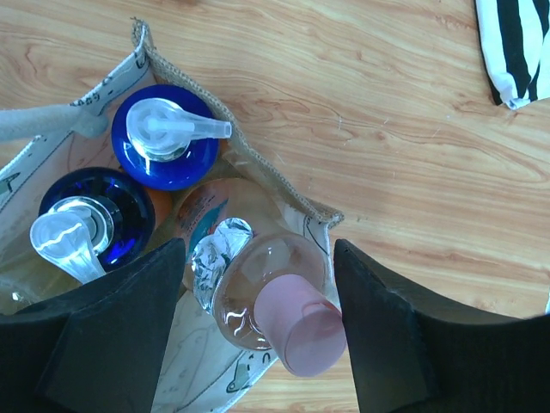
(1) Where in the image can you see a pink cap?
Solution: (300, 331)
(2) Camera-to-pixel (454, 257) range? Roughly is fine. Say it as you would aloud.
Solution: Three hundred seventy-four millimetres
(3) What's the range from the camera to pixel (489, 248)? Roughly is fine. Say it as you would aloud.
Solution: Three hundred eighty-three millimetres
